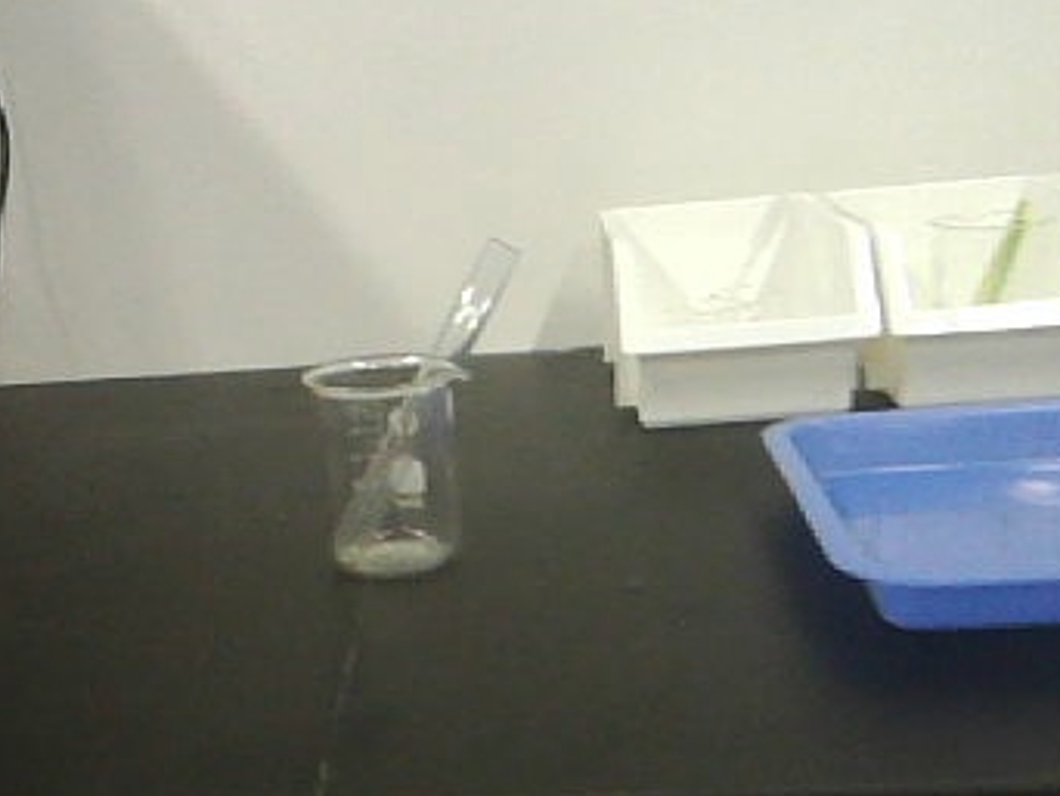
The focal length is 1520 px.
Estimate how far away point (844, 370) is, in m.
0.947
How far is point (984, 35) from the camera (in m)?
1.124
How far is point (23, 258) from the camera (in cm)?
123.2
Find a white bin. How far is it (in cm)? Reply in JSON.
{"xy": [767, 271], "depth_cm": 112.5}
